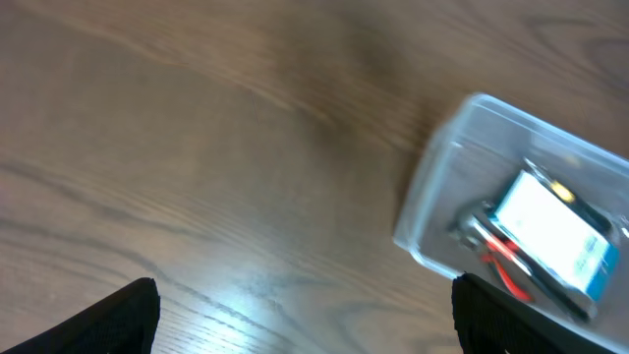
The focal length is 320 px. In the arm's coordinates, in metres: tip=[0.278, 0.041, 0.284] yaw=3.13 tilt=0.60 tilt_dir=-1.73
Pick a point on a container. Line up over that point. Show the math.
Container: at (492, 136)
Spot straight below the gripper: (290, 238)
Gap right in the image ≈ 0.260 m
Gap up in the image ≈ 0.133 m
Image right, in the arm's axes = (cos(yaw), sin(yaw)) = (cos(3.13), sin(3.13)) = (-1.000, 0.012)
Image up, in the arm's axes = (-sin(yaw), cos(yaw)) = (-0.012, -1.000)
Move = gap right · image right + gap up · image up = 0.260 · (-1.000, 0.012) + 0.133 · (-0.012, -1.000) = (-0.262, -0.130) m
New position = tip + move = (0.278, 0.041) + (-0.262, -0.130) = (0.016, -0.089) m
Distance to move = √((-0.262)² + (-0.130)²) = 0.292 m
Lined up already (within 0.02 m)? 0.292 ≥ 0.02, so no
